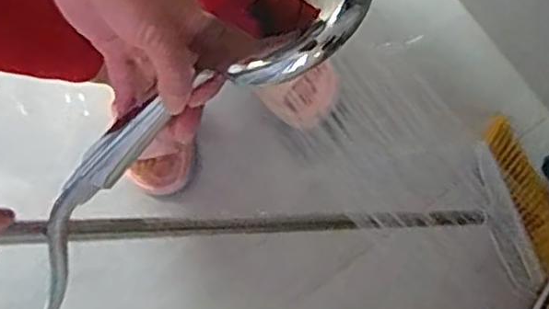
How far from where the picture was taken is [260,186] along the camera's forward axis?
3.220 feet

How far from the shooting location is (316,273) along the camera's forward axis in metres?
0.97

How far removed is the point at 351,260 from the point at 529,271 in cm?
25.5

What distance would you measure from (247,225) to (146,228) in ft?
0.34

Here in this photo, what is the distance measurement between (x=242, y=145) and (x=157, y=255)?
21.2cm

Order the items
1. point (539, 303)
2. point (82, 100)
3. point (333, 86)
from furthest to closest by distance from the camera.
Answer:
1. point (82, 100)
2. point (333, 86)
3. point (539, 303)

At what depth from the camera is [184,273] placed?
102.2 cm

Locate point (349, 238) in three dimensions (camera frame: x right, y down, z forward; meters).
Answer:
(0.113, 0.124, 0.962)

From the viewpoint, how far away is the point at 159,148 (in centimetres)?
97.6

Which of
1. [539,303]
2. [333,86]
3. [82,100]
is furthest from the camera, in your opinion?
[82,100]

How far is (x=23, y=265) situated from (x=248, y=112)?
41.1cm

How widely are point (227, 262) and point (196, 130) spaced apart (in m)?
0.20

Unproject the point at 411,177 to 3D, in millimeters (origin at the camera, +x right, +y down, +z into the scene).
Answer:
(204, 33, 944)

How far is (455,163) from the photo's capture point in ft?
3.05

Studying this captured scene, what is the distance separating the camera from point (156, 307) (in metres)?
1.03

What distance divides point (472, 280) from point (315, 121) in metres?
0.32

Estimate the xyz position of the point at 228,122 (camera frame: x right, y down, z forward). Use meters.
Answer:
(-0.065, -0.049, 0.984)

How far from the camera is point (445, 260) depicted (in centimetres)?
92.2

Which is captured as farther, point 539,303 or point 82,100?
point 82,100

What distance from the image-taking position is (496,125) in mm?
919

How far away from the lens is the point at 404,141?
3.141ft

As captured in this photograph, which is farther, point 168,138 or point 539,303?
point 168,138
